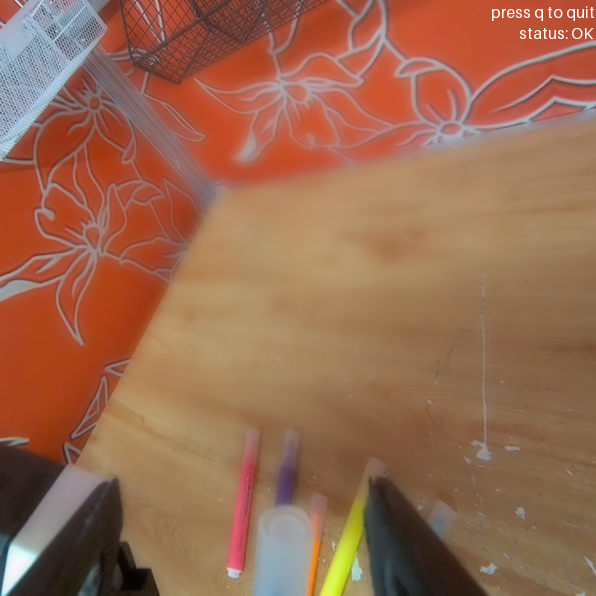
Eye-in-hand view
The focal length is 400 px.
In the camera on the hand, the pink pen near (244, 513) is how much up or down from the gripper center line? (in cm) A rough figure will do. down: 31 cm
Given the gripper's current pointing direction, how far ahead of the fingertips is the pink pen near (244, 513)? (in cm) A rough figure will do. 21 cm
